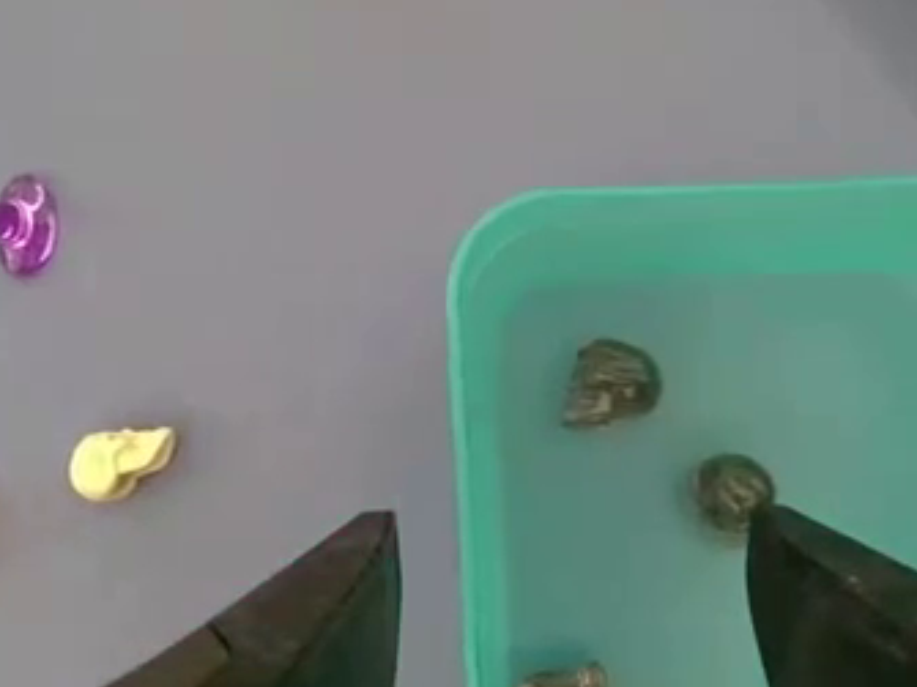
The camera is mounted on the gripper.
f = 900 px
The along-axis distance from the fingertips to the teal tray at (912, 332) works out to 0.111 m.
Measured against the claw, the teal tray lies right.
